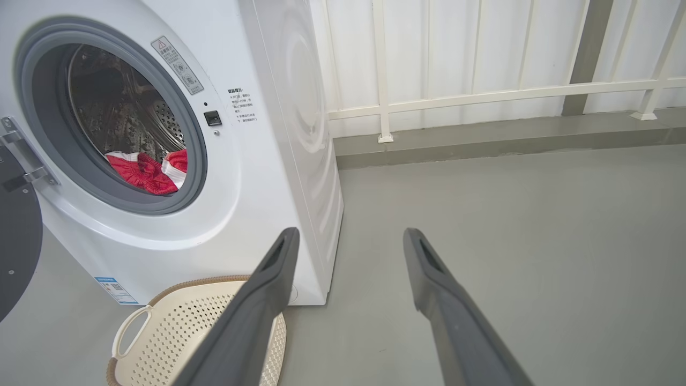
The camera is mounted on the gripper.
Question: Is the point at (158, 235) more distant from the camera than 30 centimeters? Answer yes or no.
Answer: yes

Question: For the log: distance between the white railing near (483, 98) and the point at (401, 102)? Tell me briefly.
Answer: Around 35.8 centimeters, point to point.

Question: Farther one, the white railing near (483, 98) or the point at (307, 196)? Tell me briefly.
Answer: I think the white railing near (483, 98).

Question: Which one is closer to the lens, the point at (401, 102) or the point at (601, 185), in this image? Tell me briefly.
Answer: Closer: the point at (601, 185)

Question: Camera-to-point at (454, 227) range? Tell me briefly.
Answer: 78.3 centimeters.

